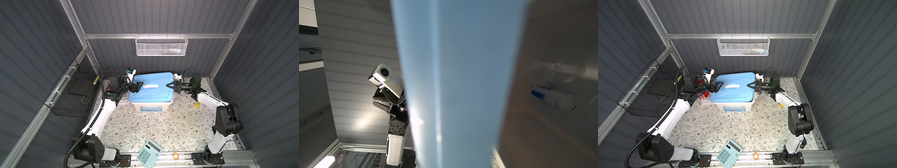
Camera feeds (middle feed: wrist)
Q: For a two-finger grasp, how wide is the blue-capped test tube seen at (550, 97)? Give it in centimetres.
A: 2.9 centimeters wide.
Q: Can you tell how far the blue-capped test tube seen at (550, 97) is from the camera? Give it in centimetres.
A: The camera is 25.6 centimeters from the blue-capped test tube seen at (550, 97).
